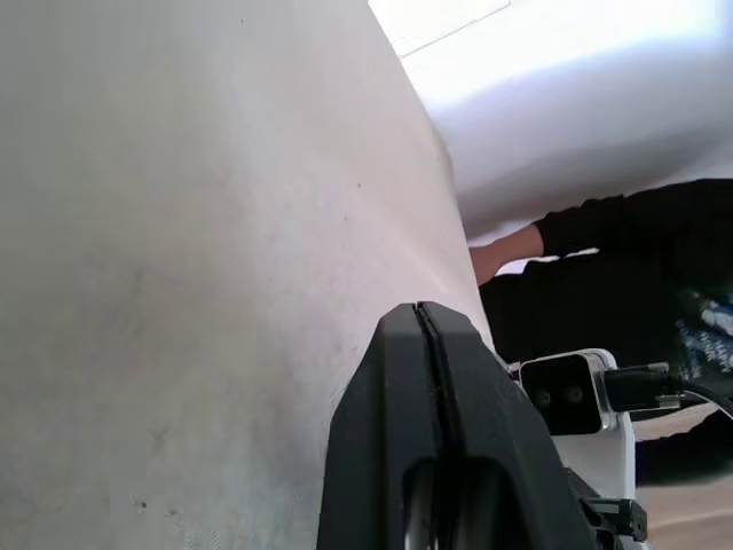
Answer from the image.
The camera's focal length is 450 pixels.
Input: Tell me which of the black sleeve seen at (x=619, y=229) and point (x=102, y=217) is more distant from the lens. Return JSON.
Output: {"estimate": "black sleeve seen at (x=619, y=229)"}
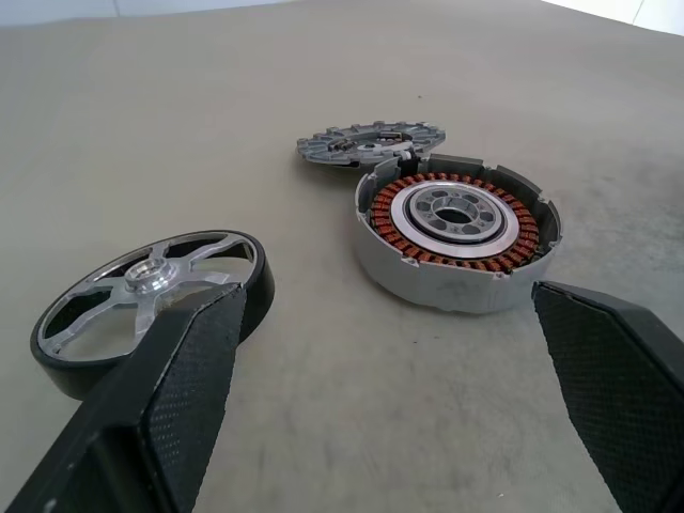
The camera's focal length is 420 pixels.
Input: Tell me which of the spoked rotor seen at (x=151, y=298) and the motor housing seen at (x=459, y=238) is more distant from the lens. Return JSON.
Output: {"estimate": "motor housing"}
